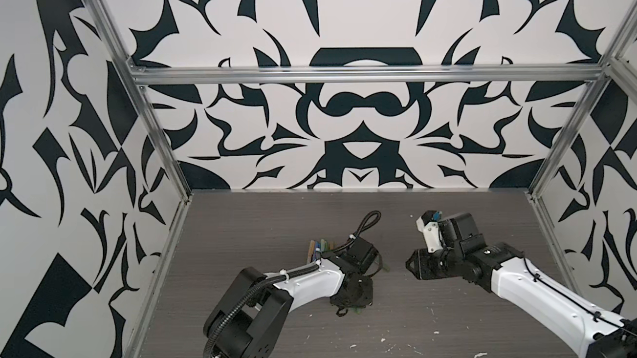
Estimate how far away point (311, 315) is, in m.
0.95
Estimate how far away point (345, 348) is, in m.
0.90
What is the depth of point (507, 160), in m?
1.22
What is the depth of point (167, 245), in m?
1.17
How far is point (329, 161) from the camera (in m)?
1.20
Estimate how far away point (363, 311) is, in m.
0.96
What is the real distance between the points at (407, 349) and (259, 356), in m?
0.48
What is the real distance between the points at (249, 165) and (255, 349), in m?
0.82
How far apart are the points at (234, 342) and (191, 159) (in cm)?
86.9
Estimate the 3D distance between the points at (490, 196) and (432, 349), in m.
0.62
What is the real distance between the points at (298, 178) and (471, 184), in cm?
60.0
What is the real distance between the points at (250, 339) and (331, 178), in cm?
82.4
